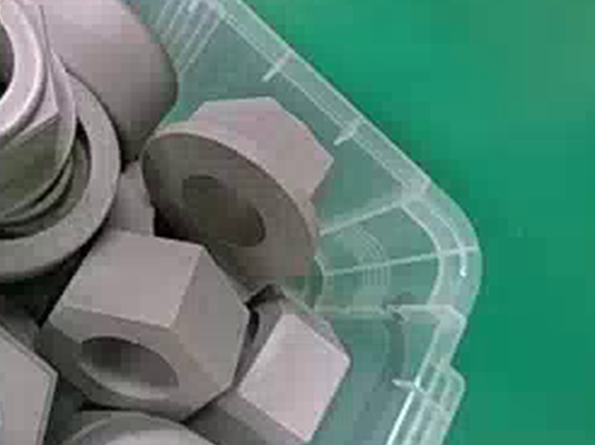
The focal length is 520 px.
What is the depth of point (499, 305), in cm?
46.2
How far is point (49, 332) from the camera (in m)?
0.241
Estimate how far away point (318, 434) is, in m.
0.273
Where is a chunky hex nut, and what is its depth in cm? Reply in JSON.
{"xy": [141, 334], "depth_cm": 22.3}
